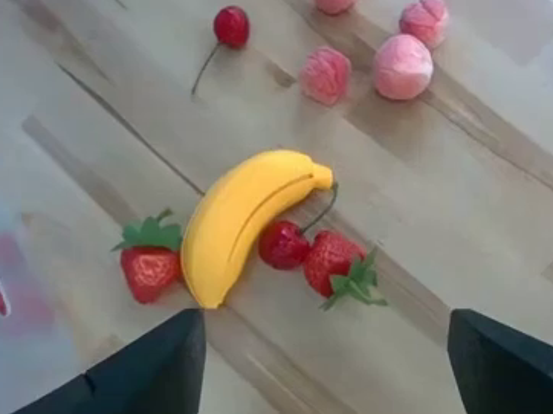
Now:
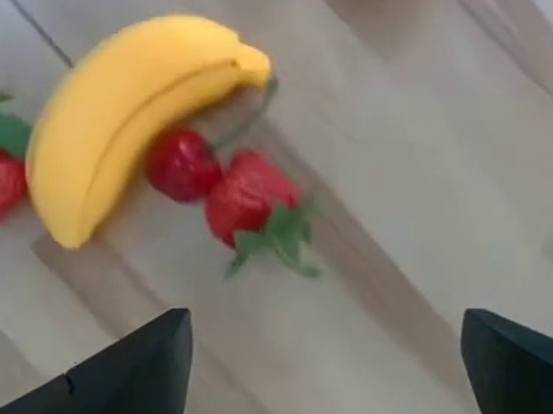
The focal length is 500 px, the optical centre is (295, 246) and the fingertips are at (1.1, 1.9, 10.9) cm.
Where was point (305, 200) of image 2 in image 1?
[369, 257]
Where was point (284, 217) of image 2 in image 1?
[359, 267]
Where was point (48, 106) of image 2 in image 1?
[195, 215]
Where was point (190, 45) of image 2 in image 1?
[282, 167]
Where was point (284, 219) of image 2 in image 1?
[359, 268]
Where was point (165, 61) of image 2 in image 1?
[270, 178]
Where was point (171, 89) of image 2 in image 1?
[275, 195]
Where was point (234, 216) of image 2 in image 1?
[327, 268]
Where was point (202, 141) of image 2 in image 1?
[295, 226]
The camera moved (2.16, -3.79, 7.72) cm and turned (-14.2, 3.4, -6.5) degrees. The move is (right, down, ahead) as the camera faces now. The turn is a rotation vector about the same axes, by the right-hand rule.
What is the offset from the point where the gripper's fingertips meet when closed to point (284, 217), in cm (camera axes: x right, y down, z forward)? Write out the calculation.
Match in image 1: (359, 267)
Lens distortion: small
Without the rotation = (359, 267) rotated by (14.2, -3.4, 6.5) degrees = (334, 148)
Shift in y = 148 - 217 = -69 px
Pixels from centre = 148 - 246 = -98 px
Depth = (focal length * move down - pixels from centre * move ahead) / shift = (500 * (-3.79) - (-98) * 7.72) / (-69) = (-1895 - (-756.56)) / (-69) = -1138.44 / (-69) = 16.5 cm
Right of the camera = (x - centre x) * depth / focal length = (284 - 295) * 16.5 / 500 = -0.4 cm
Down from the camera = (y - centre y) * depth / focal length = (217 - 246) * 16.5 / 500 = -1.0 cm
Offset = (right, down, depth) - fingertips = (-0.4, -1.0, 16.5) - (1.1, 1.9, 10.9) = (-1.5, -2.9, 5.6) cm
Between the fingers? no
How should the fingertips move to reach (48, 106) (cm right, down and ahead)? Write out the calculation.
Match in image 1: (195, 215)
Lens distortion: small
Without the rotation = (195, 215) rotated by (14.2, -3.4, 6.5) degrees = (169, 71)
Shift in x = 169 - 48 = 121 px
Pixels from centre = 169 - 295 = -126 px
Depth = (focal length * move right - pixels from centre * move ahead) / shift = (500 * 2.16 - (-126) * 7.72) / 121 = (1080 - (-972.72)) / 121 = 2052.72 / 121 = 17.0 cm
Right of the camera ~ -8.6 cm
Down from the camera ~ -4.8 cm
Offset = (right, down, depth) - fingertips = (-8.6, -4.8, 17.0) - (1.1, 1.9, 10.9) = (-9.7, -6.7, 6.1) cm
Between the fingers? no
